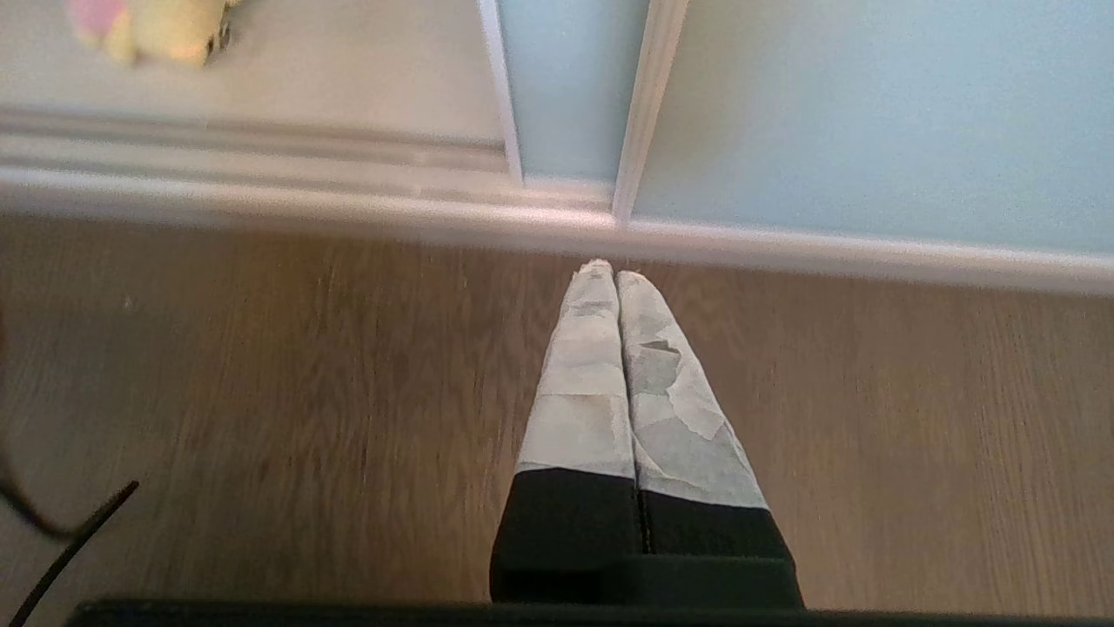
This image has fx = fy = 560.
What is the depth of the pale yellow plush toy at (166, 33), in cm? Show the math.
Real span ~ 16.1 cm
Opposite edges: (76, 33), (227, 33)
Span in the image = 227 - 76 = 151 px
Depth = focal length * real span / span in the image = 560 * 16.1 / 151 = 59.7 cm
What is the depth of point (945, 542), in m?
0.59
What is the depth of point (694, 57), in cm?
34.7
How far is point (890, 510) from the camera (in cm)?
59.3
